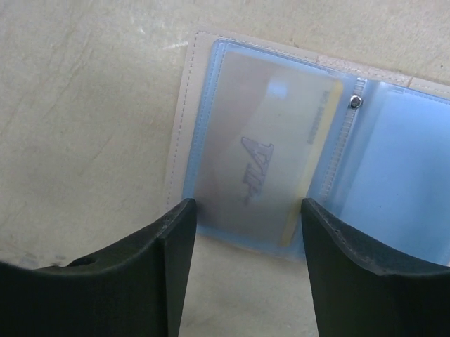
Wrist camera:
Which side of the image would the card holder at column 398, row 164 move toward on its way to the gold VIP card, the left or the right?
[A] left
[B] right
A
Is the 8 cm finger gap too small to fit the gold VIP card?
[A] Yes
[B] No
B
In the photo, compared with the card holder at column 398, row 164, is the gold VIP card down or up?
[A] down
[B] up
B
